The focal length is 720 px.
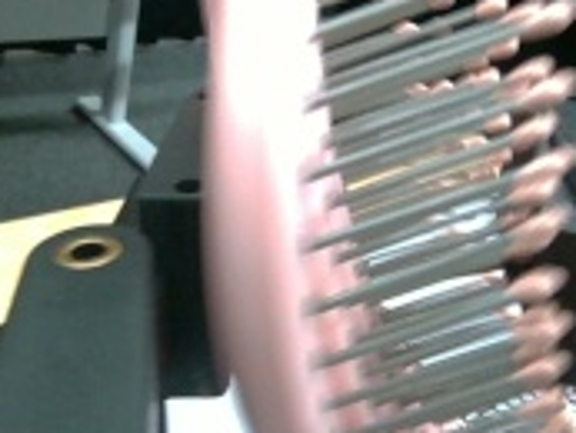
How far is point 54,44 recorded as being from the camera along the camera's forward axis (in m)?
2.152

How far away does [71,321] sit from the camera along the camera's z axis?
0.069 m

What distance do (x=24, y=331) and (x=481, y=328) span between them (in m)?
0.047

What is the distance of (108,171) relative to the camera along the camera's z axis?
1.676m

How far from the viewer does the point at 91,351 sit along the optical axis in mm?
65

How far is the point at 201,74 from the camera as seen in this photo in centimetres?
226.9

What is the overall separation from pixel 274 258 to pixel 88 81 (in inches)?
82.67

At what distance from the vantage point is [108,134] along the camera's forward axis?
1795 millimetres

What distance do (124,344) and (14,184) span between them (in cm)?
159.0

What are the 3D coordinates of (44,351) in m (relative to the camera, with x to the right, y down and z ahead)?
(-0.021, 0.012, 0.066)

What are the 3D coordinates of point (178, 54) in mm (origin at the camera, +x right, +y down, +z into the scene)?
(-357, -532, 2362)

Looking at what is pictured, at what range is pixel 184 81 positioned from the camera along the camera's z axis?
7.197ft

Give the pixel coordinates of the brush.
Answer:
[264, 181]

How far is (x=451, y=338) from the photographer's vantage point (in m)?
0.080
